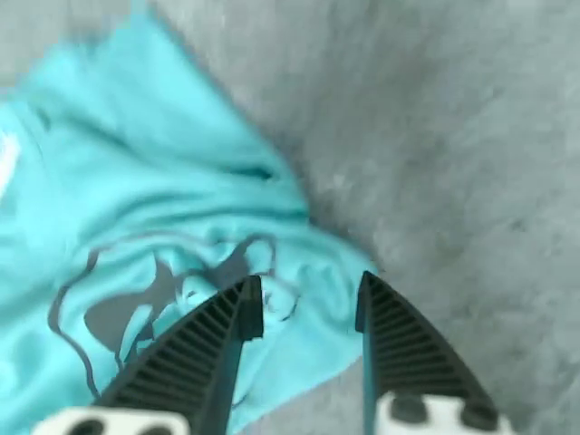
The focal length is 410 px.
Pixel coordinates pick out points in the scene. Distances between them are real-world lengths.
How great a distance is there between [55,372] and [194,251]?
96mm

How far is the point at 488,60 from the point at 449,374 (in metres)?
0.157

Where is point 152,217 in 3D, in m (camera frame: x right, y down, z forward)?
(-0.067, -0.001, 0.203)

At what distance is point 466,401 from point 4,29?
0.847 feet

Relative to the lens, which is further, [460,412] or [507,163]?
[507,163]

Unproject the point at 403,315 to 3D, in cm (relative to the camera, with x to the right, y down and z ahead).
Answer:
(3.0, 2.5, 10.7)

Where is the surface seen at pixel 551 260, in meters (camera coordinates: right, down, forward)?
(0.123, 0.019, 0.192)

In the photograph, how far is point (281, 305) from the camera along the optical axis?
198mm

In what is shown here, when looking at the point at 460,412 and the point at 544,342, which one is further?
the point at 544,342

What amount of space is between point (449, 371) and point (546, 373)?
15.2 centimetres

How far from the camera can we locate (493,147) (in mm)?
191

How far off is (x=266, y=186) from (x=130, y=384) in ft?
0.416

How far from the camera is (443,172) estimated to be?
0.636ft

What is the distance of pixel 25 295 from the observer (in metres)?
0.215

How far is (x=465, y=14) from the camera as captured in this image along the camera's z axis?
18.7cm

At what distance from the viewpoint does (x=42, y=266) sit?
0.702ft

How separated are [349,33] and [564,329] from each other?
0.173m

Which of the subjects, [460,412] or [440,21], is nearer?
[460,412]

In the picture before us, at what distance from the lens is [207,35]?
0.199 metres

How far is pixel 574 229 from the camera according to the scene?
0.626 feet

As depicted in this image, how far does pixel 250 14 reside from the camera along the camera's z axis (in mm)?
196
